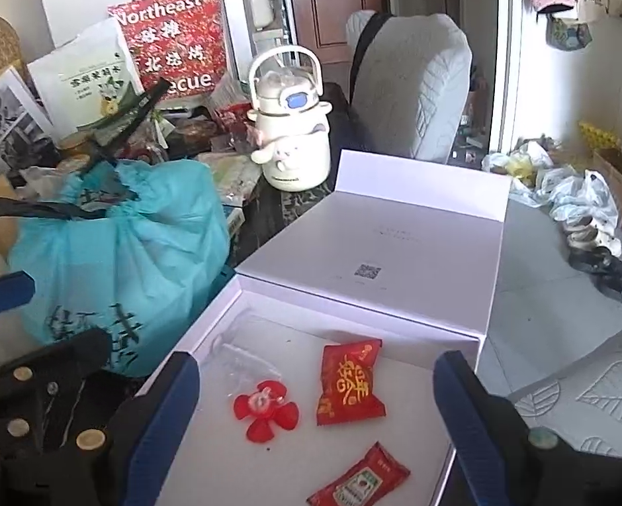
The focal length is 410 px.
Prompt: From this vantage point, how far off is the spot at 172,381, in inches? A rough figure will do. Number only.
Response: 4

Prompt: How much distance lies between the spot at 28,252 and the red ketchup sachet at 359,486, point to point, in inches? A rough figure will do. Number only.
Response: 13

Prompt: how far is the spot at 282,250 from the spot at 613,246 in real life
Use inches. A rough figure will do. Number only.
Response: 61

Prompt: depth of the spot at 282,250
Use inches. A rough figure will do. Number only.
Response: 16

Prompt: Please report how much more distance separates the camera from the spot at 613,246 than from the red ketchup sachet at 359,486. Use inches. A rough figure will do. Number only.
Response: 42

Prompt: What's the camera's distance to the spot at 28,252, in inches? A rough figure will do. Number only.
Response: 11

